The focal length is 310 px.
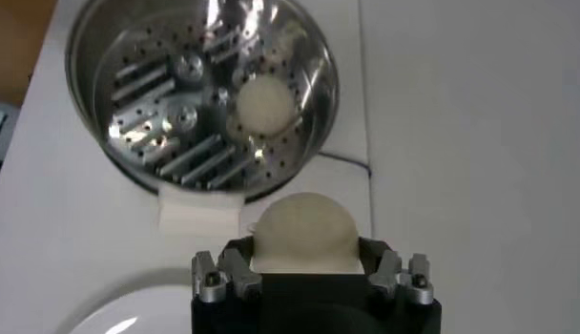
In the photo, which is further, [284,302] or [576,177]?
[576,177]

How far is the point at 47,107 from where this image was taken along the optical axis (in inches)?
19.71

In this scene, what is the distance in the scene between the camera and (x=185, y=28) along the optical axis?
0.43 meters

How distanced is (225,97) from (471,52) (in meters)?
0.42

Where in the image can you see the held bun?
(300, 232)

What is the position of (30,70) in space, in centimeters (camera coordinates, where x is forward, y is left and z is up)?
(121.0, 101.1, 37.6)

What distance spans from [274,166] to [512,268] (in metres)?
0.34

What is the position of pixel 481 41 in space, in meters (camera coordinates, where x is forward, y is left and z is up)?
(0.531, -0.327, 0.214)

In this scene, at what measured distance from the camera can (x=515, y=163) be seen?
437 millimetres

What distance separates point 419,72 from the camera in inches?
22.76

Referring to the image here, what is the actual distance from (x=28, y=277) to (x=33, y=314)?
5.0 centimetres

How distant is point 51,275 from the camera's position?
1.417 ft

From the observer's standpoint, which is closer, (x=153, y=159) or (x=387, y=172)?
(x=153, y=159)

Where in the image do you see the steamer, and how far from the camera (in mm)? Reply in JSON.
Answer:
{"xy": [106, 31], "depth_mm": 367}

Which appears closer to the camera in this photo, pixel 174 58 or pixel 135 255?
pixel 174 58

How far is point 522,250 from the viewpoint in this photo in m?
0.40

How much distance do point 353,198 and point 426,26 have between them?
360mm

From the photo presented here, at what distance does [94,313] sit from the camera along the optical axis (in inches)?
16.43

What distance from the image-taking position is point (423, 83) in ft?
1.86
